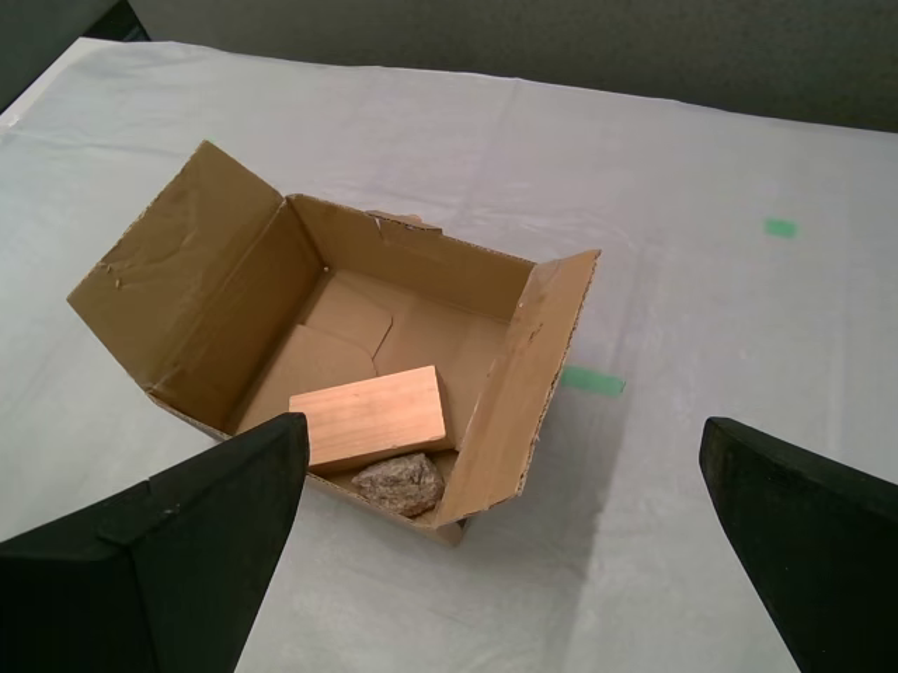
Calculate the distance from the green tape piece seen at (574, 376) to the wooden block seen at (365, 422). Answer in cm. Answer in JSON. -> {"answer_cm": 18.1}
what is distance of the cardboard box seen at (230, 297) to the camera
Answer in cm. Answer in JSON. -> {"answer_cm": 43.7}
